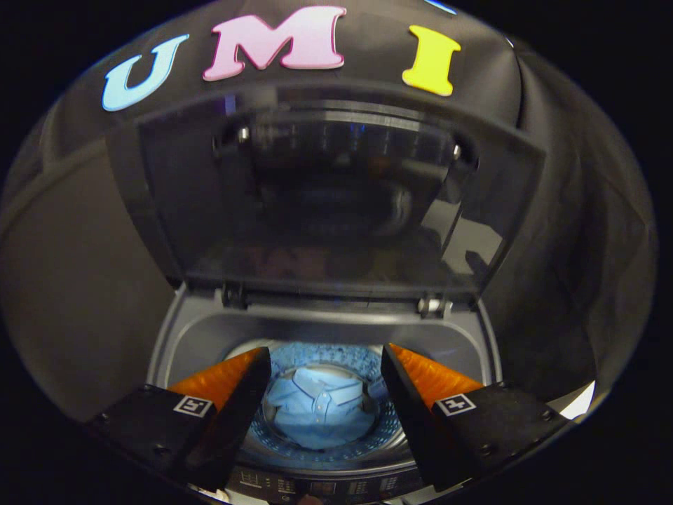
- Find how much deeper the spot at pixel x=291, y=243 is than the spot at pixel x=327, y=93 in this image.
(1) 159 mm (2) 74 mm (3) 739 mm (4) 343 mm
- 2
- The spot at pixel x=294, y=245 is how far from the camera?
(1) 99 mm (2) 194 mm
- 2
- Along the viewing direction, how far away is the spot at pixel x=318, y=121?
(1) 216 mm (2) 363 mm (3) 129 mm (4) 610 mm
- 3
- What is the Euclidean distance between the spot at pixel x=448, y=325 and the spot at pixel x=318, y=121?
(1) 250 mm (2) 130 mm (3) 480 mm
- 1
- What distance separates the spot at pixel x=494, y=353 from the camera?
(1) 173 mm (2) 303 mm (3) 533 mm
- 1
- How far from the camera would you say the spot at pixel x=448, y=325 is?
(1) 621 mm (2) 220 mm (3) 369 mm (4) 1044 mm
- 2
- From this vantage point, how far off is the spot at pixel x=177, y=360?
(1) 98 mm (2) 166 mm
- 2
